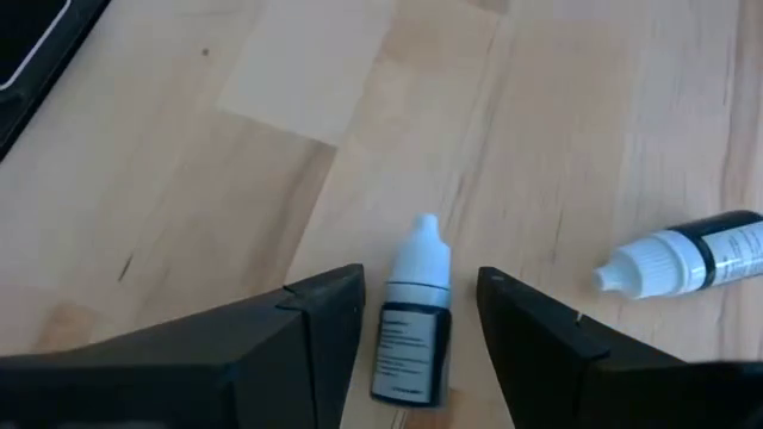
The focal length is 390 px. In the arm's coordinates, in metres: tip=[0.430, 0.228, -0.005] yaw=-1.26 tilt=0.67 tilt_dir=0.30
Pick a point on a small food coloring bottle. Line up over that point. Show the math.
Small food coloring bottle: at (410, 328)
Where the gripper would land: (426, 282)
Gap right in the image ≈ -0.005 m
Gap up in the image ≈ -0.013 m
Image right, in the arm's axes = (cos(yaw), sin(yaw)) = (cos(-1.26), sin(-1.26)) = (0.306, -0.952)
Image up, in the arm's axes = (-sin(yaw), cos(yaw)) = (0.952, 0.306)
Move = gap right × image right + gap up × image up = -0.005 × (0.306, -0.952) + (-0.013) × (0.952, 0.306) = (-0.014, 0.001) m
Target = tip + move = (0.430, 0.228) + (-0.014, 0.001) = (0.416, 0.229) m
Distance to move = √((-0.014)² + 0.001²) = 0.014 m
Lined up before moving (within 0.02 m)? 0.014 < 0.02, so yes
